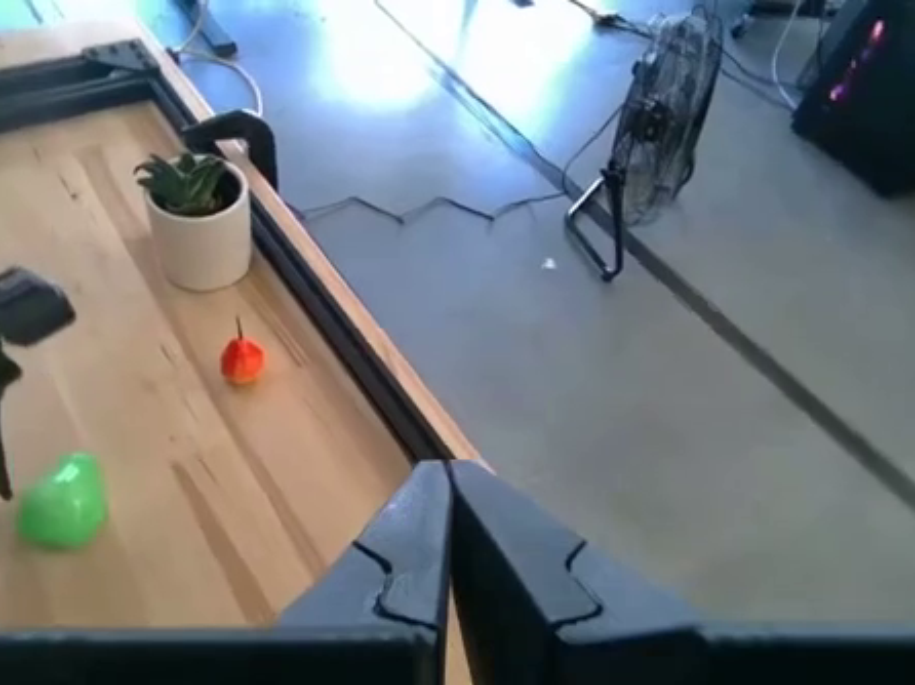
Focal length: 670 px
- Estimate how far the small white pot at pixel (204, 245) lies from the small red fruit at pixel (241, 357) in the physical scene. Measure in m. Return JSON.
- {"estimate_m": 0.094}
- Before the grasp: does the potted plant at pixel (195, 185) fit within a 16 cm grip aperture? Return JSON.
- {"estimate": true}
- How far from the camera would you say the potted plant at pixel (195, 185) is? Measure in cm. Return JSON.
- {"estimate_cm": 48.3}
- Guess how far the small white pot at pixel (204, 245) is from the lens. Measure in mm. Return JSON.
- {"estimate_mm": 488}
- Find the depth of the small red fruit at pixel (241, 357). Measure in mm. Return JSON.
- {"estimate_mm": 461}
